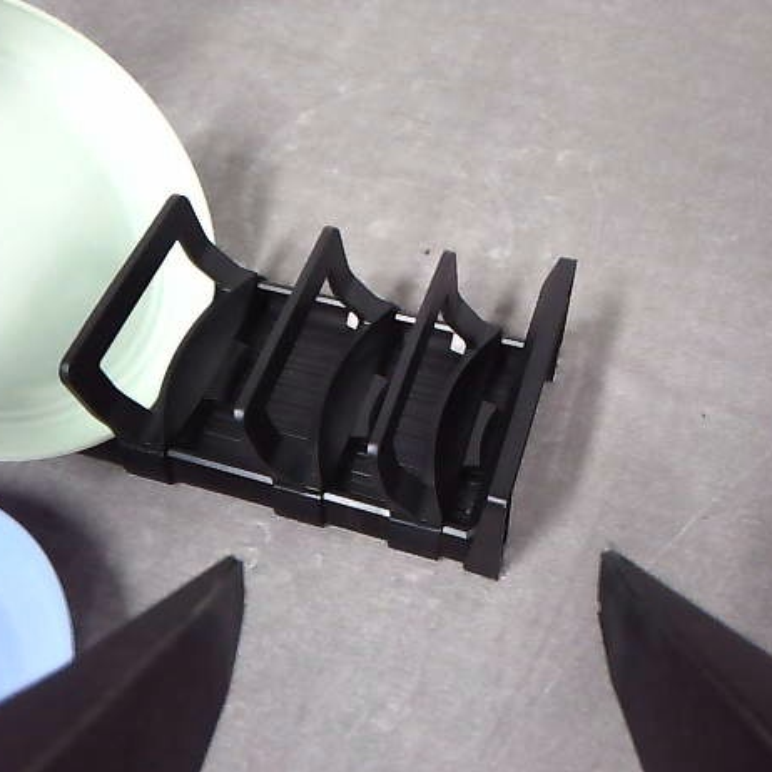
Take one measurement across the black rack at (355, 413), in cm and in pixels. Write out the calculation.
Actual size ≈ 18.7 cm
Edge pixels: (101, 301), (531, 418)
Size in the image = √((531 − 101)² + (418 − 301)²) = 446 px
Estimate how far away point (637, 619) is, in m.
0.101
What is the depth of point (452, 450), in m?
0.339
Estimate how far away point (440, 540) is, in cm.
32.3
